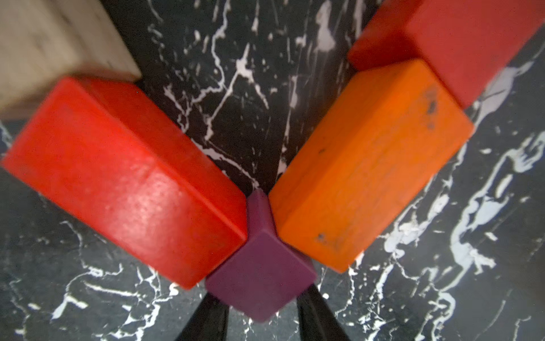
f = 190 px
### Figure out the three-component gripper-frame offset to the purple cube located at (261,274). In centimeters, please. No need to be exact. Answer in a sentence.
The fingertips will meet the purple cube located at (261,274) after a gripper-frame move of 1 cm to the left, 3 cm up and 2 cm back.

